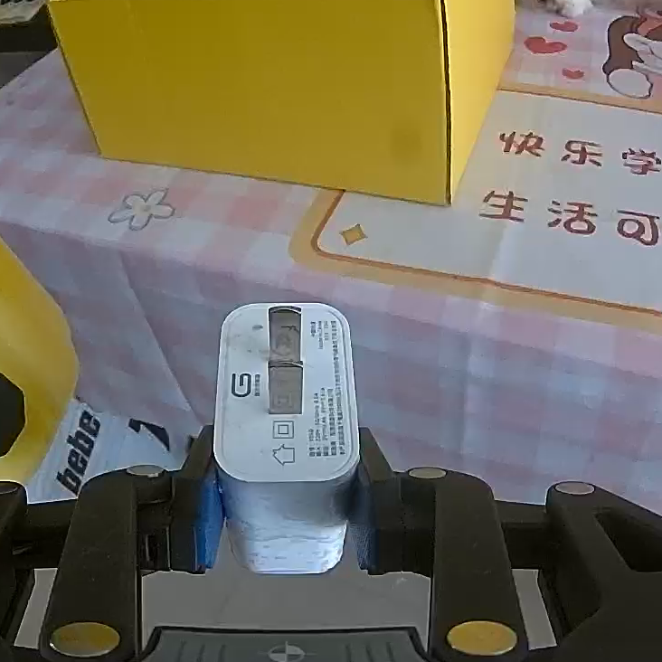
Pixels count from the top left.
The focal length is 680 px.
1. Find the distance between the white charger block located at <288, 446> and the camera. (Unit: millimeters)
Looks like 110 mm.
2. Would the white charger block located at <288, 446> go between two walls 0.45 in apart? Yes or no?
no
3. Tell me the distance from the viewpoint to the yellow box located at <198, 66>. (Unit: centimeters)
Its depth is about 35 cm.
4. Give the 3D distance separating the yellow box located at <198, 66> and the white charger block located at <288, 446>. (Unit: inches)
approx 11 in
